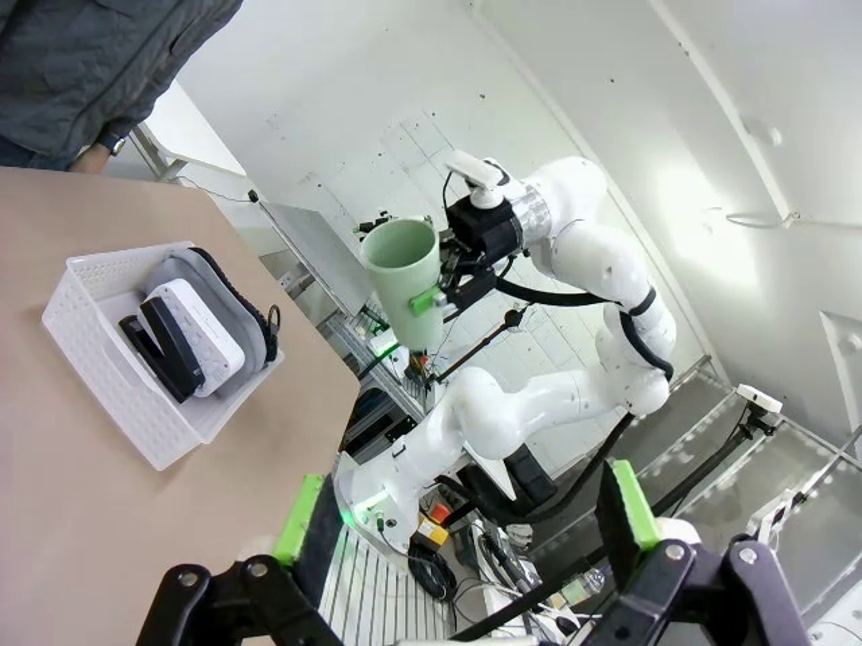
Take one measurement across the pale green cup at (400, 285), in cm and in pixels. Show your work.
Actual size ≈ 6.4 cm
Endpoints: (374, 287), (435, 283)
Size in the image = √((435 - 374)² + (287 - 283)²) = 61 px
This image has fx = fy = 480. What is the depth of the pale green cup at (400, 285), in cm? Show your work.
Distance from the camera = focal length × actual size / size in the image = 480 × 6.4 / 61 = 50.4 cm
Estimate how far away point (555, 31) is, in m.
2.71
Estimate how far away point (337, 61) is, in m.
3.37
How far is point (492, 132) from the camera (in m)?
3.51
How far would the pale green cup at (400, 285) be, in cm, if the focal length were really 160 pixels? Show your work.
Distance from the camera = focal length × actual size / size in the image = 160 × 6.4 / 61 = 16.8 cm
